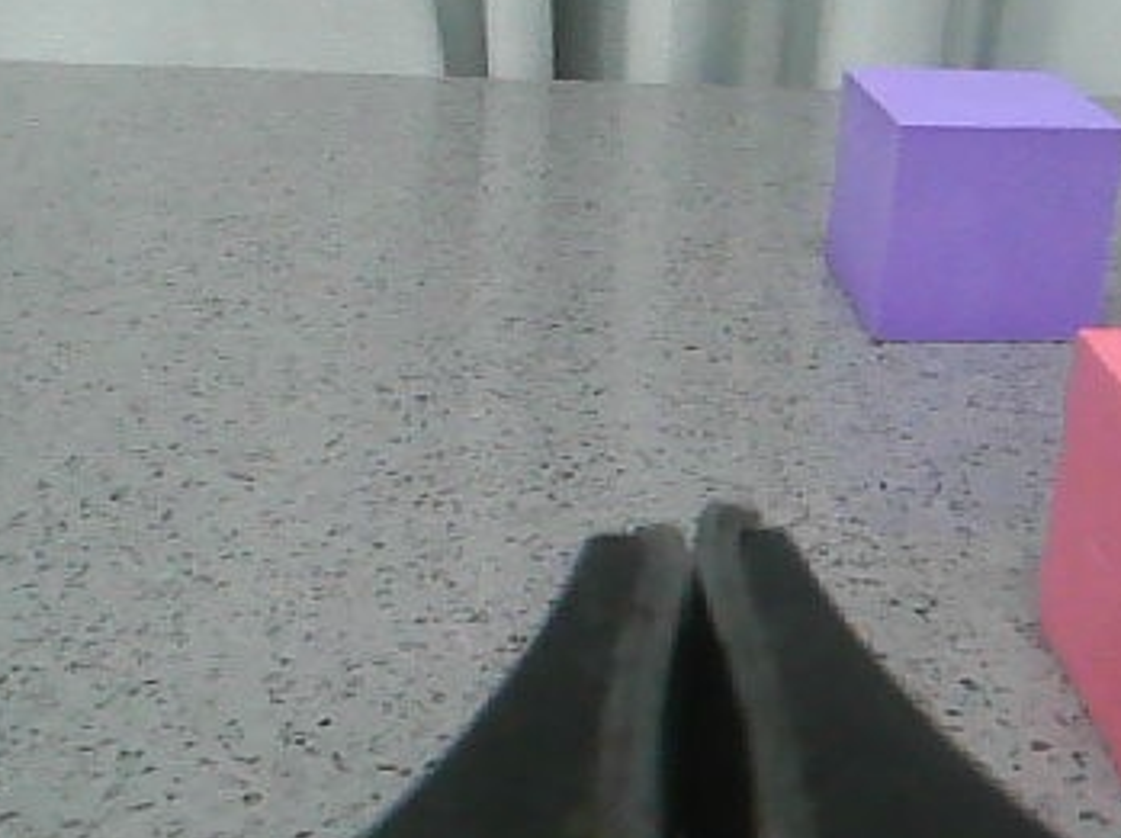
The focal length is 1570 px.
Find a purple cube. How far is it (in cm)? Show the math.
Location: (978, 178)
Opposite edges: (834, 201), (1114, 211)
Apparent size = √((1114 − 834)² + (211 − 201)²) = 280 px
Real size ≈ 7.7 cm
Distance from the camera = focal length × real size / apparent size = 1570 × 7.7 / 280 = 43.2 cm
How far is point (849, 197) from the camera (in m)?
0.44
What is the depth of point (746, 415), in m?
0.37
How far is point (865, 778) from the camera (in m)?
0.08
